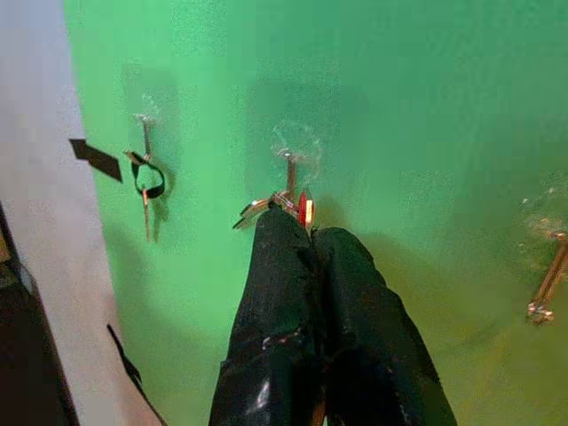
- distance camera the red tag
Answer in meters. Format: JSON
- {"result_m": 0.120}
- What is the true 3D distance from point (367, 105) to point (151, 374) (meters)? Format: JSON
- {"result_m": 0.322}
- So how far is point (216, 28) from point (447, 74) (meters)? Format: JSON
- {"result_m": 0.095}
